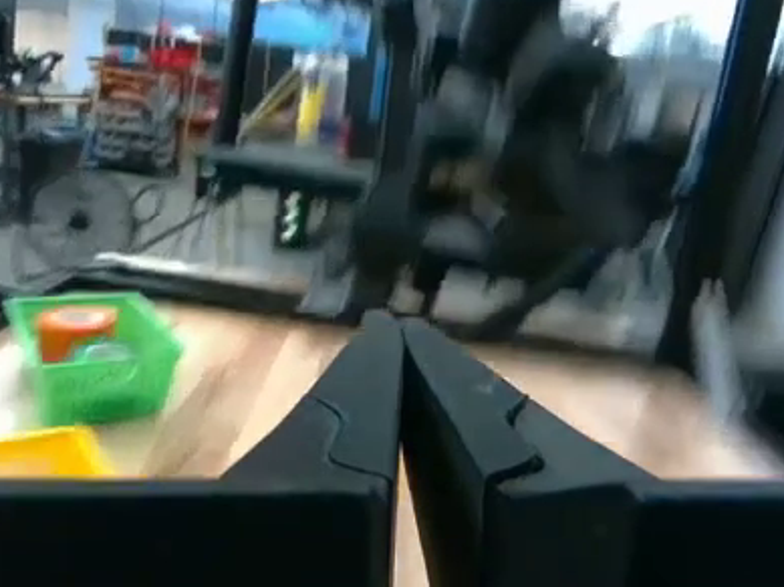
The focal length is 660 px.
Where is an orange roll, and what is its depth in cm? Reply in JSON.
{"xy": [75, 325], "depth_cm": 53.5}
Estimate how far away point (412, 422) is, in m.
0.089
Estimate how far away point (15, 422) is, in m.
0.449
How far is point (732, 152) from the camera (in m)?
0.669
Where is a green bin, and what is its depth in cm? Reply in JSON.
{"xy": [97, 392], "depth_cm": 46.0}
